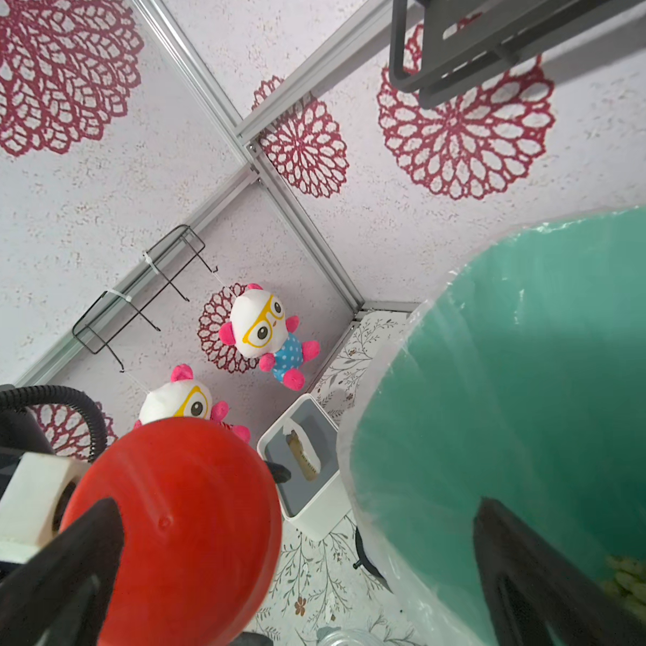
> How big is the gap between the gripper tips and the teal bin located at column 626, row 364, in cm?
26.2
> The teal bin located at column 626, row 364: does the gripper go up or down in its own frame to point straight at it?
down
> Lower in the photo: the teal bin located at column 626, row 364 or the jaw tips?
the jaw tips
